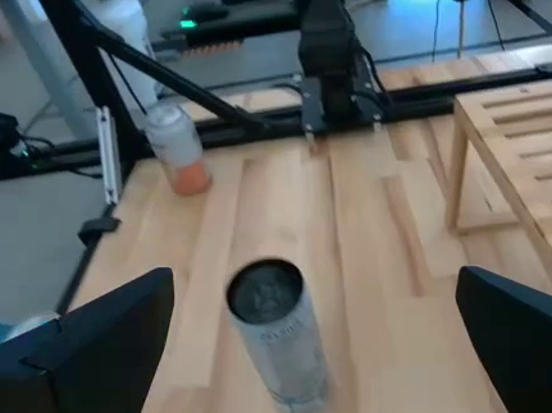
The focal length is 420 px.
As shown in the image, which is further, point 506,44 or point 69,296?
point 506,44

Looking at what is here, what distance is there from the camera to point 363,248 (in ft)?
1.588

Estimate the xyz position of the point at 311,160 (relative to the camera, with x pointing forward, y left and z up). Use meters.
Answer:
(0.628, -0.054, 0.069)

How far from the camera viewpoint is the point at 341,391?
0.365 metres

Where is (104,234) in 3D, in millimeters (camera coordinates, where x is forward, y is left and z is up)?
(591, 243, -40)

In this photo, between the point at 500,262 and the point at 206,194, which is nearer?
the point at 500,262

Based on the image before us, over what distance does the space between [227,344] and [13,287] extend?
1.683 metres

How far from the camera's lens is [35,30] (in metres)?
2.161

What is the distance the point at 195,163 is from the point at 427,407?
41.7cm

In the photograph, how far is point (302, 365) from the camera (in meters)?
0.293

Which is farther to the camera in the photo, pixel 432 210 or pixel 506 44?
pixel 506 44

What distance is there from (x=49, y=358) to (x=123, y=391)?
24 millimetres

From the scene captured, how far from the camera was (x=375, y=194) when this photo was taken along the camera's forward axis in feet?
1.792

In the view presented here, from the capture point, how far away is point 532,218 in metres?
0.262

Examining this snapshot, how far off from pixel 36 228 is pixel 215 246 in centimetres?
182.5

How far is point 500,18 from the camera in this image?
277.7 centimetres

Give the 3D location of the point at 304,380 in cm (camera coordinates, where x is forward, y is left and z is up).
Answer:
(30.7, -2.1, -12.9)

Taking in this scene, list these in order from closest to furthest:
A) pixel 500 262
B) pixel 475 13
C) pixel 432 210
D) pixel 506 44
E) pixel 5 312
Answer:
pixel 500 262 < pixel 432 210 < pixel 5 312 < pixel 506 44 < pixel 475 13

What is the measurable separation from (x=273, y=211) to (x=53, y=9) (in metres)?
0.398

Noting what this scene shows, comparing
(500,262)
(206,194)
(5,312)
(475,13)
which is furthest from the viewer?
(475,13)

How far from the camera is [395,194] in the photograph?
0.539m

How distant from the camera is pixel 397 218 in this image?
50.8 cm

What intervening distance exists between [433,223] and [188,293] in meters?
0.300
